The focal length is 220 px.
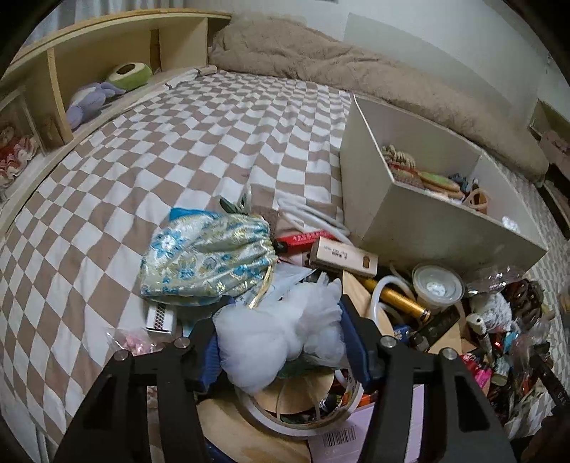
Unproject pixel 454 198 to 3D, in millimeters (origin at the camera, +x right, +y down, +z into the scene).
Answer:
(285, -76, 276)

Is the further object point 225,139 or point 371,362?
point 225,139

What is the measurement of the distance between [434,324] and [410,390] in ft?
0.44

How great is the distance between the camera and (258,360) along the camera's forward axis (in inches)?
3.41

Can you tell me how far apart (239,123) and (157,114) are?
209mm

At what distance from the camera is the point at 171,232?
0.16m

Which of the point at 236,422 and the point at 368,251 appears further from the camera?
the point at 368,251

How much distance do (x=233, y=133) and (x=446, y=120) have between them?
2.943 feet

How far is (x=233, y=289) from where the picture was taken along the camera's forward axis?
142 mm

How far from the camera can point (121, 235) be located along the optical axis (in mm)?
188

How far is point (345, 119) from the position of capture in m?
0.46

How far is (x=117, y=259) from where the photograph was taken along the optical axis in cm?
17.2

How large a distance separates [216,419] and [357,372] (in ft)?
0.29

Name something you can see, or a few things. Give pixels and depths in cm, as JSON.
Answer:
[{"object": "white cotton wad", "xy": [281, 335], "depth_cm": 9.3}, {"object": "white box", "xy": [420, 227], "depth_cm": 15.4}, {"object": "blue-gold brocade pouch", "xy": [210, 256], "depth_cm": 15.1}]

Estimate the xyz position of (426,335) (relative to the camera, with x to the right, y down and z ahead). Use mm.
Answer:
(116, 74, 137)

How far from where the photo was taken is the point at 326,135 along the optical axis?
400 mm

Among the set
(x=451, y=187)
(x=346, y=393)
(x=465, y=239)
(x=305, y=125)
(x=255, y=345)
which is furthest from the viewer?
(x=305, y=125)

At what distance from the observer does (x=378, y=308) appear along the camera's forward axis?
14.5 centimetres
